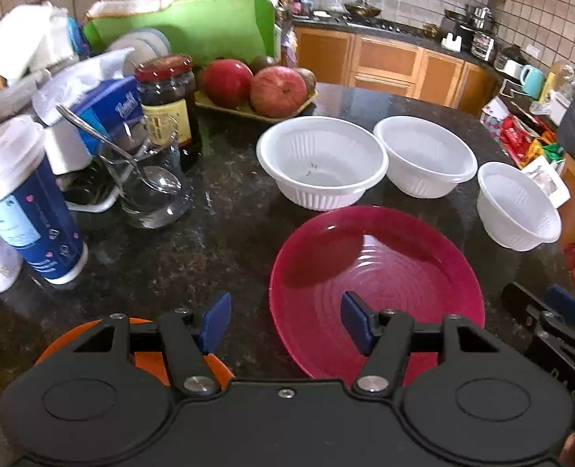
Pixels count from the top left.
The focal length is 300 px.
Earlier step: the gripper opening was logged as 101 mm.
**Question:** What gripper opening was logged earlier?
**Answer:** 101 mm

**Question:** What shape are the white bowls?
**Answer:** The white bowls are round.

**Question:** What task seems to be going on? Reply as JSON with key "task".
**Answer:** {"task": "arranging bowls and plates on a counter"}

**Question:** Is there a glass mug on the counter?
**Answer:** Yes, there is.

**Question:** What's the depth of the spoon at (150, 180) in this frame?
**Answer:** 25.4 cm.

